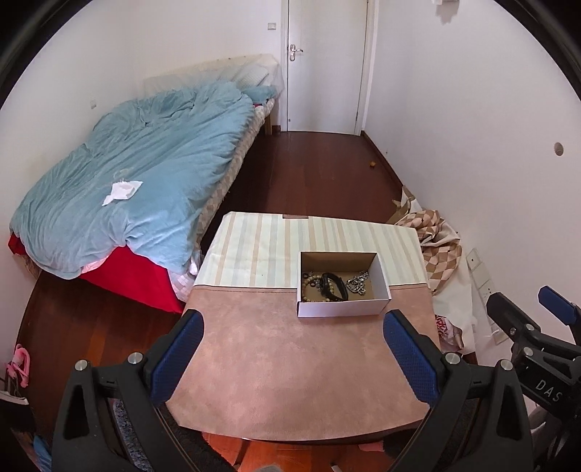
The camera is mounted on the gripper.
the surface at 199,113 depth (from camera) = 1.193 meters.
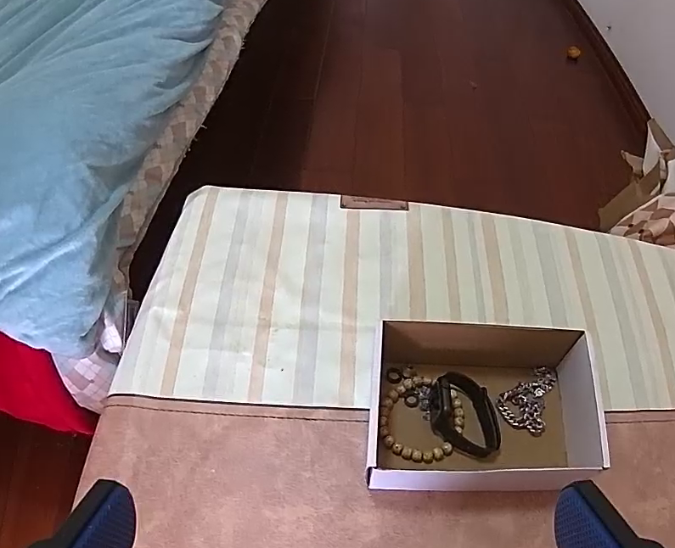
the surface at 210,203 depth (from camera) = 0.584 meters.
